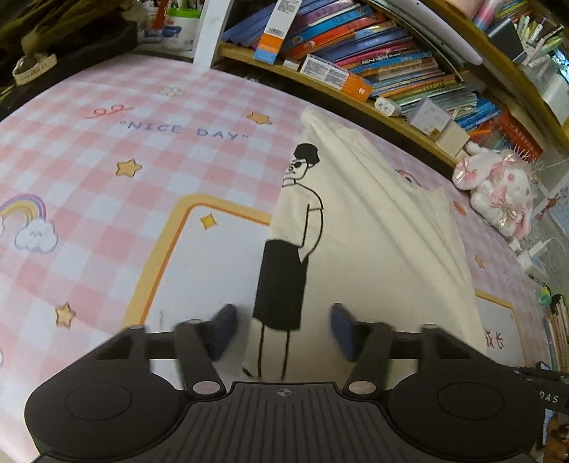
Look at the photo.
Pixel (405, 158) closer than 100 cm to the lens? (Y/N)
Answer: Y
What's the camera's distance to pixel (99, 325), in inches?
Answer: Pixel (99, 325) sits about 4.9 in away.
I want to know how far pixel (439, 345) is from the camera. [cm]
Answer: Roughly 7.5 cm from the viewpoint.
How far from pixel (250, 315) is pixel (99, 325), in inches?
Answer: approx 3.9 in
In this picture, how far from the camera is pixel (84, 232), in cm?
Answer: Maybe 15.3 cm.
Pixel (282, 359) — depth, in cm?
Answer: That's 15.1 cm.
